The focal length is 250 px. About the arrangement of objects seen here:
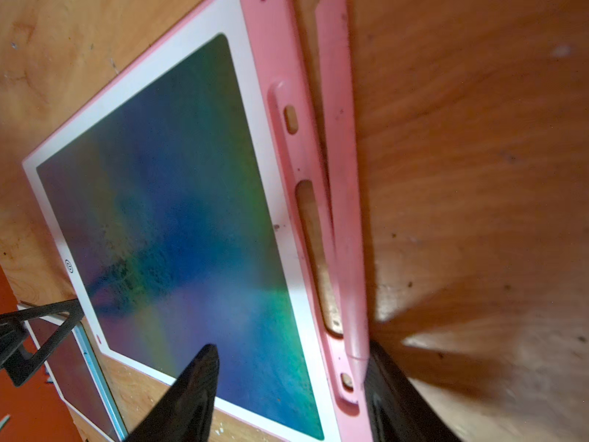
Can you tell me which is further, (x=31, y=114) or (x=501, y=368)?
(x=31, y=114)

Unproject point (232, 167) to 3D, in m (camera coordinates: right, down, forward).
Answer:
(-0.026, -0.021, 0.102)

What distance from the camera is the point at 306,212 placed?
9.3 centimetres

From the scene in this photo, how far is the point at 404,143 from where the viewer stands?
70mm

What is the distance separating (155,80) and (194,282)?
0.10m

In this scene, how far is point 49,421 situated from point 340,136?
0.81 metres

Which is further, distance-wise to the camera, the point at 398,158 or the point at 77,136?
the point at 77,136

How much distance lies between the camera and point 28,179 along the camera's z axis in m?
0.24

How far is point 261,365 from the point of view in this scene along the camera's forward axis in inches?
5.22

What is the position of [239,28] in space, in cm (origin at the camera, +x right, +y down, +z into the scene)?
(-1.9, -6.1, 8.3)

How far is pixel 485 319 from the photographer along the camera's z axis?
2.86 inches

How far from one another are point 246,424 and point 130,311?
0.12 metres

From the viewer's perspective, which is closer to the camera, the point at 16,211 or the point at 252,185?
the point at 252,185

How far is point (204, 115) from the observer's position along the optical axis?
102mm

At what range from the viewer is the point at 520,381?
0.07 metres

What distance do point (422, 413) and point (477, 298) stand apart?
33mm

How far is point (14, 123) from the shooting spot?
21.9 centimetres

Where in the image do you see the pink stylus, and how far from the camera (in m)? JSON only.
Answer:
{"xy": [343, 192], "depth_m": 0.081}
